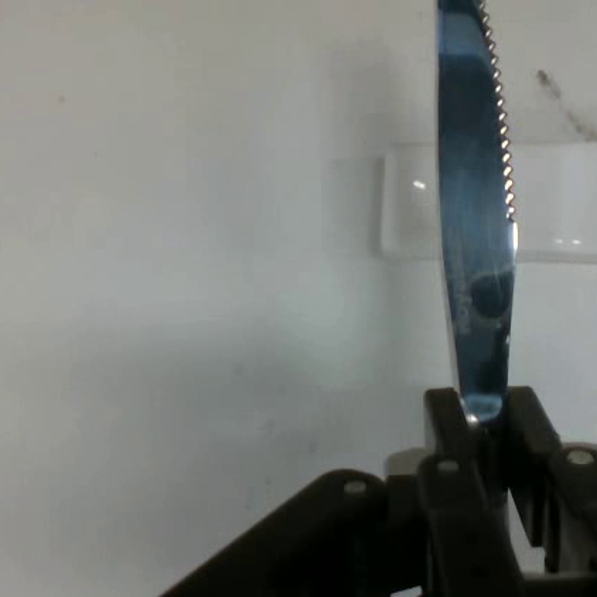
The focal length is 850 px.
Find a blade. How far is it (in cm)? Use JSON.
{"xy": [474, 156], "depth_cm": 17.2}
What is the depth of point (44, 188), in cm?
29.2
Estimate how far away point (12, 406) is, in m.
0.292
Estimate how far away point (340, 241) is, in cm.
27.2
